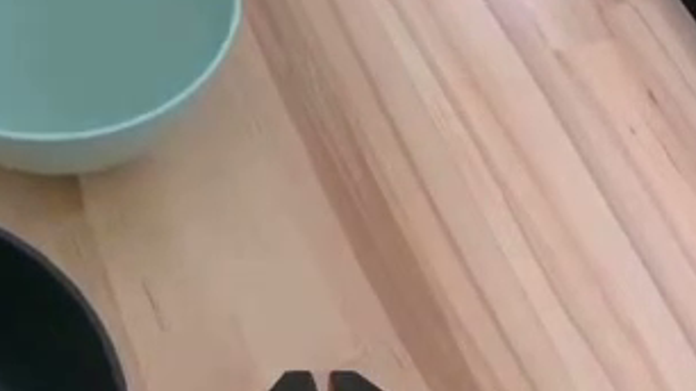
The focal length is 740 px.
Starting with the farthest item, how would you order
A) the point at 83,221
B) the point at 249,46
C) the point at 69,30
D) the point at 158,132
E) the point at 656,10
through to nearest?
the point at 656,10
the point at 249,46
the point at 69,30
the point at 83,221
the point at 158,132

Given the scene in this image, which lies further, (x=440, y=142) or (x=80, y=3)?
(x=440, y=142)

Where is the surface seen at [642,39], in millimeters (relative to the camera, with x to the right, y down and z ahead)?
(172, -90, 470)

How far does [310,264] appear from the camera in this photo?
0.337 meters

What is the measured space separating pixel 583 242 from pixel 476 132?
78 mm

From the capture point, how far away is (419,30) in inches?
16.77

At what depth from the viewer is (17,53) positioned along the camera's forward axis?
0.338 m

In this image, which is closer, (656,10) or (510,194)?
(510,194)

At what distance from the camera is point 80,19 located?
0.351 metres

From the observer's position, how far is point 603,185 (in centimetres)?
40.9

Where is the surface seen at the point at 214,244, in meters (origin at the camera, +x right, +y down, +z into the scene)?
(-0.060, 0.022, 0.329)

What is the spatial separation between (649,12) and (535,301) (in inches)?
8.72

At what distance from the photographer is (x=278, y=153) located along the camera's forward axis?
36.1 cm

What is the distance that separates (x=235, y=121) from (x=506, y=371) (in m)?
0.174

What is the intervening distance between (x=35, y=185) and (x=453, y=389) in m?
0.208

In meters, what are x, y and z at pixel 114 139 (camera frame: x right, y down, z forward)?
(-0.088, -0.021, 0.272)

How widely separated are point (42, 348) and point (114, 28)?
18.0 cm

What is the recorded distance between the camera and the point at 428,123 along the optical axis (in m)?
0.397

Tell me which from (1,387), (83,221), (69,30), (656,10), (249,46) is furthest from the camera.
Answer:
(656,10)

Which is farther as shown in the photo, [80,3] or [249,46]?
[249,46]

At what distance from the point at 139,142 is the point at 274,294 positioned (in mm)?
90

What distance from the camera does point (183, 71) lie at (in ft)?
1.090

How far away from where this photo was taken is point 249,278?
32.5 centimetres
